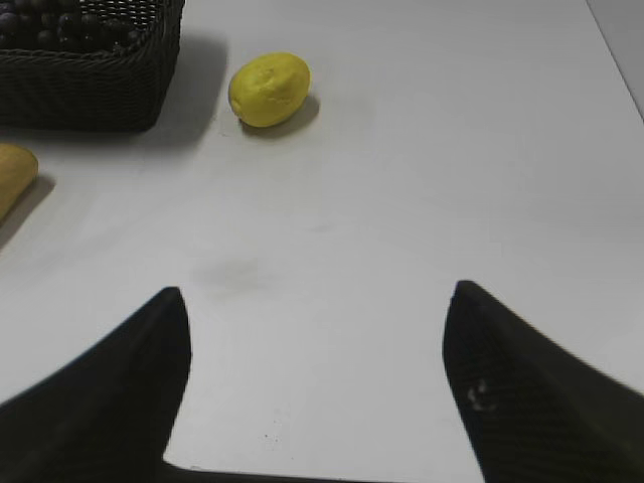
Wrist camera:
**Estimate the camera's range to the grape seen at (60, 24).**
47.9 cm.

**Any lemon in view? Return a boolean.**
True

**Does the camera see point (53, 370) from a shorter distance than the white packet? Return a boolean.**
No white packet in view, so I can't say.

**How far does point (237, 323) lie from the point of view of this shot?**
35.0 cm.

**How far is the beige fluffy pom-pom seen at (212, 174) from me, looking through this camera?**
No beige fluffy pom-pom in view, so I can't say.

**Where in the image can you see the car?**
I can't spot any car.

